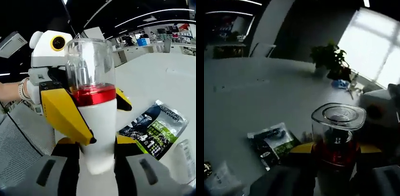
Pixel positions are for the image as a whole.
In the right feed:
Input: Estimate the distance between the camera and the spot at <327, 17>. I need it in feet. Round it.
Output: 6 ft.
Input: Estimate the distance between the camera and the spot at <377, 44>. I need it in feet. Round it.
Output: 5 ft.
Input: Estimate the distance between the camera and the spot at <271, 59>. I need it in feet. Round it.
Output: 3 ft.
Input: Estimate the distance between the camera and the spot at <372, 67>. I need it in feet. Round it.
Output: 6 ft.
